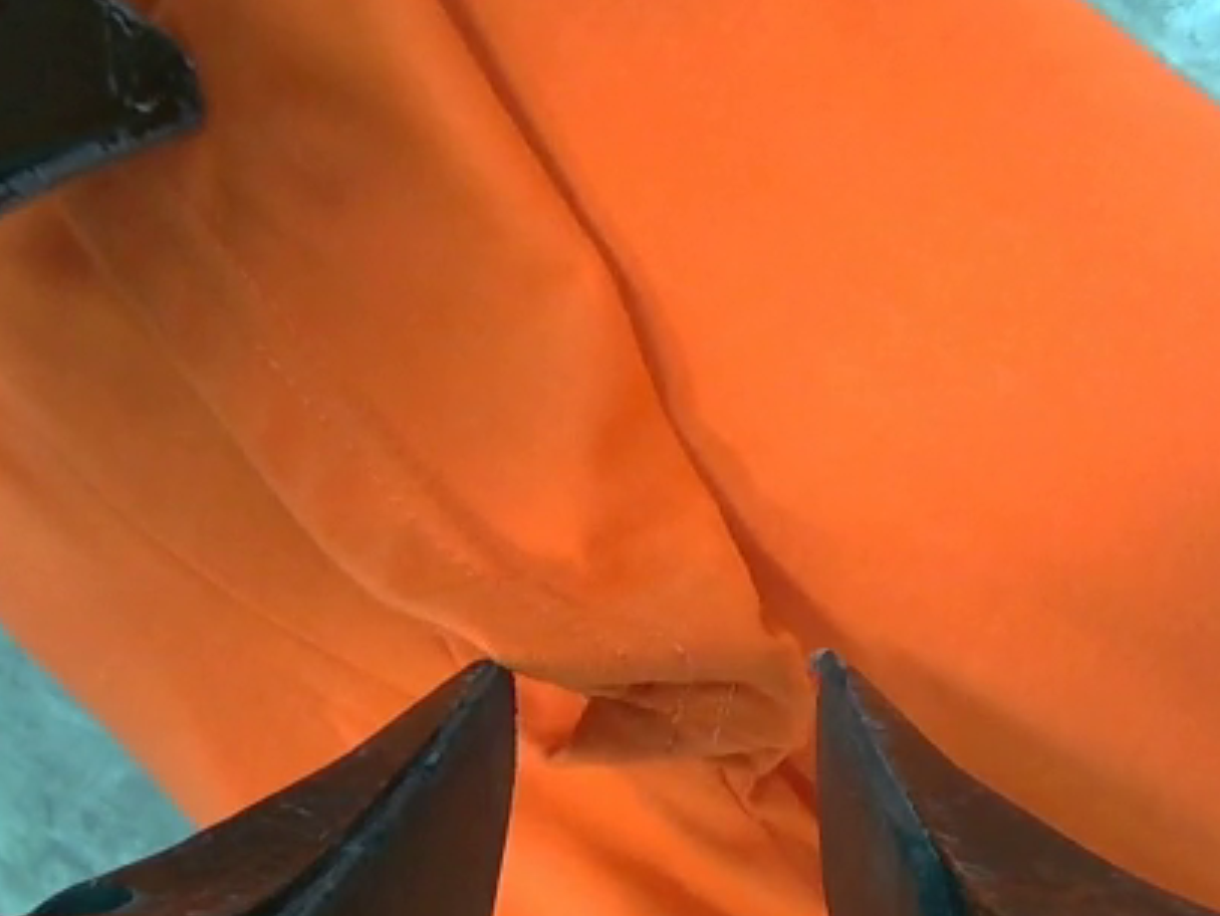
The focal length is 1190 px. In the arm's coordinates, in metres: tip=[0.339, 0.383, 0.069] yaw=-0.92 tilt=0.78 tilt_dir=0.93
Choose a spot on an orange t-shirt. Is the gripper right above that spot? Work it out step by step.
Orange t-shirt: pixel (673, 278)
Where the gripper would land: (725, 641)
Gap right in the picture ≈ -0.011 m
Gap up in the picture ≈ 0.055 m
Picture right, in the arm's axes = (cos(yaw), sin(yaw)) = (cos(-0.92), sin(-0.92)) = (0.606, -0.796)
Picture up, in the arm's axes = (-sin(yaw), cos(yaw)) = (0.796, 0.606)
Move = gap right × picture right + gap up × picture up = -0.011 × (0.606, -0.796) + 0.055 × (0.796, 0.606) = (0.037, 0.042) m
Goal = tip + move = (0.339, 0.383) + (0.037, 0.042) = (0.376, 0.425) m
Distance to move = √(0.037² + 0.042²) = 0.056 m
Lined up (within 0.02 m)? 0.056 ≥ 0.02, so no
